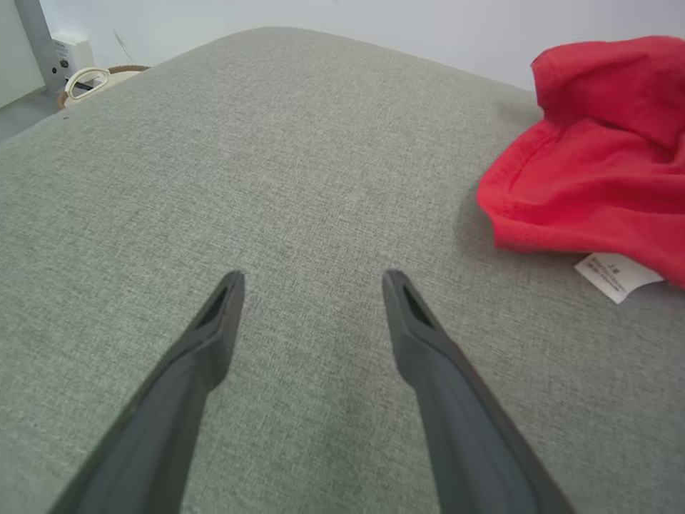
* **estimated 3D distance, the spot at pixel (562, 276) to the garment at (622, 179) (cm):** 7.3
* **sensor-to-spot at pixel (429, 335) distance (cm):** 8.2
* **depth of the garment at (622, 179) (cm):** 19.8
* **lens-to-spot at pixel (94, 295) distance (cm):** 13.5
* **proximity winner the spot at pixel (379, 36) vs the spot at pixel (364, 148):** spot at pixel (364, 148)
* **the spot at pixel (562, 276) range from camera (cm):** 17.4
